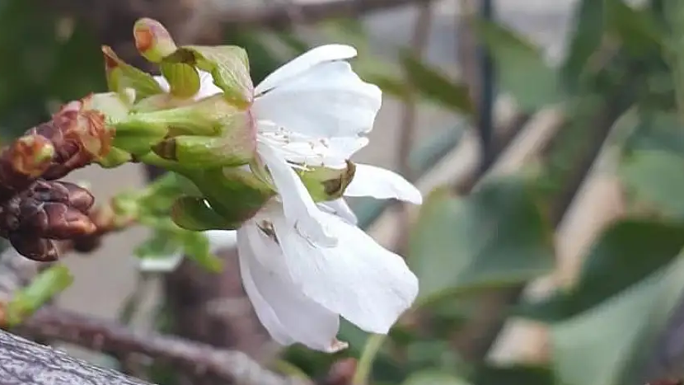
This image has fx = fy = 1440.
- At what distance from the camera does the spot at pixel [289, 106] appear?
- 14.7cm.
- Now determine: the blurred green leaf located at [480, 239] or the white petal located at [351, 274], which is farther from the camera?
- The blurred green leaf.
- Distance of the spot at pixel [206, 311] from camera < 70cm?
- Yes.
- Need depth of the white cherry blossom located at [306, 232] from the camera.
- 14.1cm.
- Camera-to-spot at pixel [24, 76] range?
- 37.2cm.
- What is the depth value of the spot at pixel [93, 112]?
- 14.1cm.
- What is the distance between the white petal located at [351, 274] and the blurred green leaf located at [480, 239], measured point to point?
- 15.8cm.
